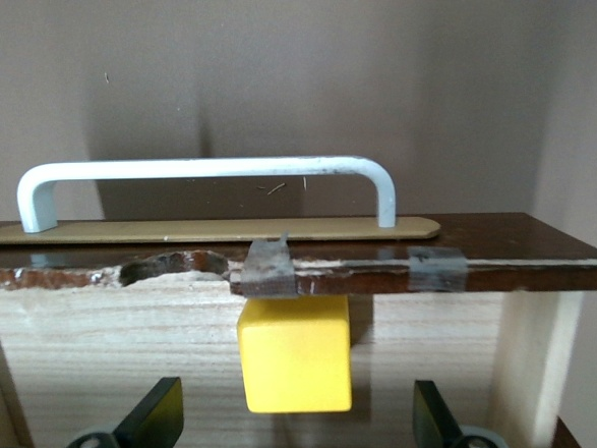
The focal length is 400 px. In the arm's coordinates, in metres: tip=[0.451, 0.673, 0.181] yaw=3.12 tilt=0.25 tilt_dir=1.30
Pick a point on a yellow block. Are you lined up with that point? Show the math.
Yellow block: at (295, 340)
Where the gripper would land: (305, 364)
Error right in the picture: about -0.004 m
Error up in the picture: about 0.012 m
Picture right, in the arm's axes = (cos(yaw), sin(yaw)) = (cos(3.12), sin(3.12)) = (-1.000, 0.022)
Picture up, in the arm's axes = (-sin(yaw), cos(yaw)) = (-0.022, -1.000)
Move = error right * picture right + error up * picture up = -0.004 * (-1.000, 0.022) + 0.012 * (-0.022, -1.000) = (0.004, -0.012) m
New position = tip + move = (0.451, 0.673) + (0.004, -0.012) = (0.455, 0.661) m
Distance to move = sqrt(0.004^2 + (-0.012)^2) = 0.013 m
Lined up (within 0.02 m)? 0.013 < 0.02, so yes
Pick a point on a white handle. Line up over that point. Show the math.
White handle: at (37, 209)
Where the gripper would land: (305, 364)
Error right in the picture: about -0.121 m
Error up in the picture: about 0.068 m
Picture right, in the arm's axes = (cos(yaw), sin(yaw)) = (cos(3.12), sin(3.12)) = (-1.000, 0.022)
Picture up, in the arm's axes = (-sin(yaw), cos(yaw)) = (-0.022, -1.000)
Move = error right * picture right + error up * picture up = -0.121 * (-1.000, 0.022) + 0.068 * (-0.022, -1.000) = (0.120, -0.071) m
New position = tip + move = (0.451, 0.673) + (0.120, -0.071) = (0.571, 0.602) m
Distance to move = sqrt(0.120^2 + (-0.071)^2) = 0.139 m
Lined up already (within 0.02 m)? 0.139 >= 0.02, so no
